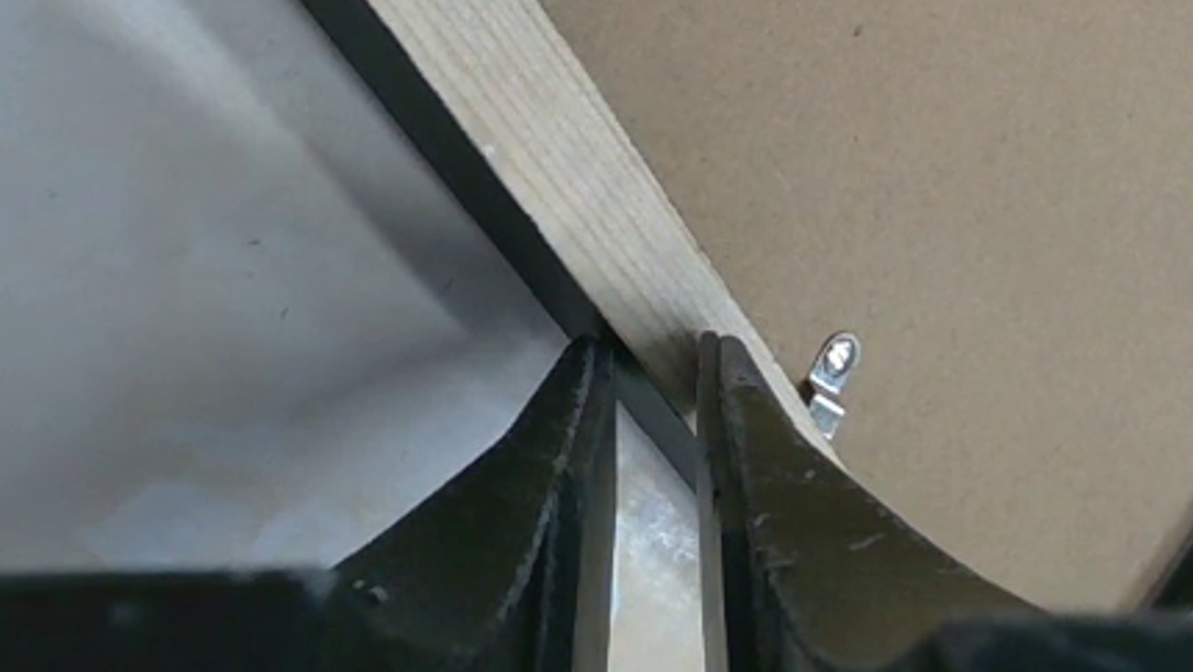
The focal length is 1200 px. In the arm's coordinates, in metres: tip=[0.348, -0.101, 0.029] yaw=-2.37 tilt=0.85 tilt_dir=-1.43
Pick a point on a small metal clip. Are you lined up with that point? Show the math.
Small metal clip: pixel (836, 359)
Going straight down, the gripper lands at: (655, 369)
Error right in the image: about 0.042 m
Error up in the image: about -0.010 m
Image right, in the arm's axes = (cos(yaw), sin(yaw)) = (cos(-2.37), sin(-2.37)) = (-0.717, -0.697)
Image up, in the arm's axes = (-sin(yaw), cos(yaw)) = (0.697, -0.717)
Move = error right * image right + error up * image up = 0.042 * (-0.717, -0.697) + (-0.010) * (0.697, -0.717) = (-0.037, -0.022) m
New position = tip + move = (0.348, -0.101) + (-0.037, -0.022) = (0.311, -0.123) m
Length of the move = sqrt((-0.037)^2 + (-0.022)^2) = 0.043 m
Lined up (within 0.02 m)? 0.043 >= 0.02, so no
